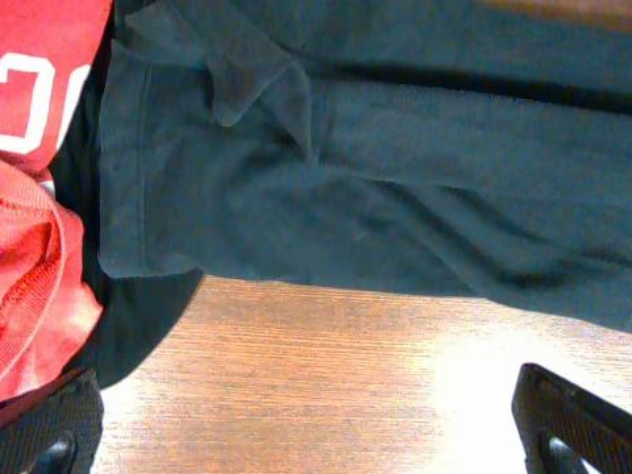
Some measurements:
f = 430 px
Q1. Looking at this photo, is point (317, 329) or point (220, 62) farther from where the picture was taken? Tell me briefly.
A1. Point (317, 329).

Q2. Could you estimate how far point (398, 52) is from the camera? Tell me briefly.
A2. 23.1 cm.

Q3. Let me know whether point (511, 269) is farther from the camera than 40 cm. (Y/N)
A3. N.

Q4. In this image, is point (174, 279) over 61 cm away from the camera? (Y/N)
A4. N.

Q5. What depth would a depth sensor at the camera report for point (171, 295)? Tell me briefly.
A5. Somewhere near 25.6 cm.

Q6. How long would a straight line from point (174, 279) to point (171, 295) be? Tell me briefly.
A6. About 1.1 cm, straight-line.

